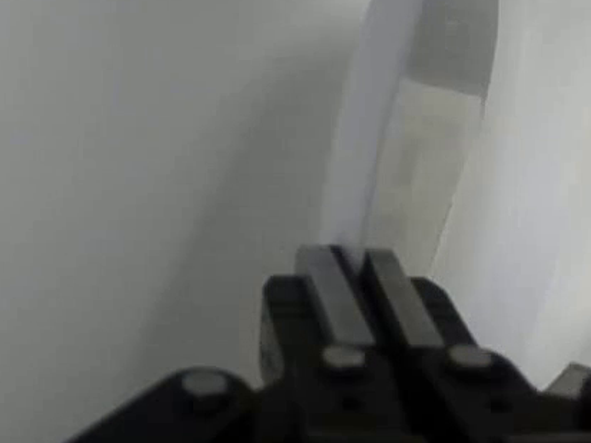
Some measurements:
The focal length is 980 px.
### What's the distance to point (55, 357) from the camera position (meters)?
Point (55, 357) has a depth from the camera of 0.213 m.

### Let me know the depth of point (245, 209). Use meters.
By my estimate, point (245, 209) is 0.256 m from the camera.

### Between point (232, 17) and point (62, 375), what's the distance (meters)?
The estimated distance from point (62, 375) to point (232, 17) is 0.095 m.

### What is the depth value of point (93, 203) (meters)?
The distance from the camera to point (93, 203) is 0.213 m.

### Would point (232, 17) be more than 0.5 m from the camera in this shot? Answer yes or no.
No.

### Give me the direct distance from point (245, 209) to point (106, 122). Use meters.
The actual distance between point (245, 209) and point (106, 122) is close to 0.055 m.

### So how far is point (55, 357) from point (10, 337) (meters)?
Measured point to point, point (55, 357) and point (10, 337) are 0.014 m apart.

